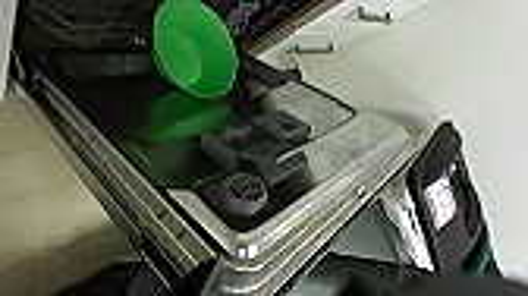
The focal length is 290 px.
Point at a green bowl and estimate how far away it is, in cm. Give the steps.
Pixel: (196, 51)
Opposite edges: (155, 48), (234, 48)
Span in the image = 234 - 155 = 79 px
Real span: about 18.2 cm
Distance = focal length * real span / span in the image = 290 * 18.2 / 79 = 66.8 cm
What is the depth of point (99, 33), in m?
0.623
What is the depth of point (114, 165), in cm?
39.0
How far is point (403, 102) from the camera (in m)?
1.083
